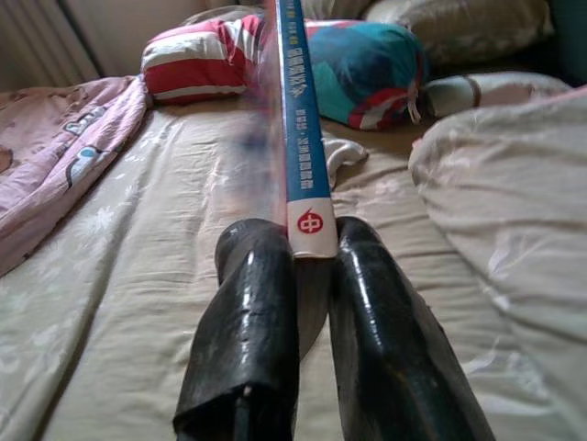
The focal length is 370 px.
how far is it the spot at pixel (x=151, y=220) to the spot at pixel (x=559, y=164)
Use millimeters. The distance separating the spot at pixel (x=151, y=220) and the spot at pixel (x=559, y=164) is roughly 644 mm.
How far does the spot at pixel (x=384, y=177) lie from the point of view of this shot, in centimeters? The depth of the spot at pixel (x=384, y=177) is 66.7 cm.
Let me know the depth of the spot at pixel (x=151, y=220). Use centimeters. The spot at pixel (x=151, y=220) is at a depth of 69.0 cm.
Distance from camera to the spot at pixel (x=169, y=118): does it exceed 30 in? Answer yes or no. yes
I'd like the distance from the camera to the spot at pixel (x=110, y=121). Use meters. From where the picture was taken, the spot at pixel (x=110, y=121) is about 0.954 m away.
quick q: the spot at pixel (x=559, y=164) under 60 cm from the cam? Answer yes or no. yes
